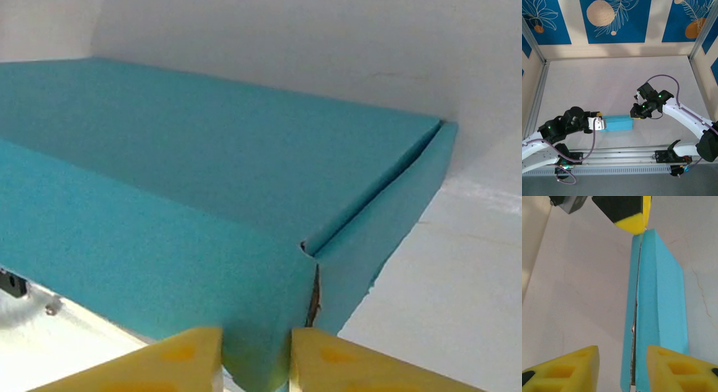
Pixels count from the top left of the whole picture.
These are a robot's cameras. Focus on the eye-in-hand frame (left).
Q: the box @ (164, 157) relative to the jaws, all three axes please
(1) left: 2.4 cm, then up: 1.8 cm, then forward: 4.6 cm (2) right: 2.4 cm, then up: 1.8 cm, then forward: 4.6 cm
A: 1
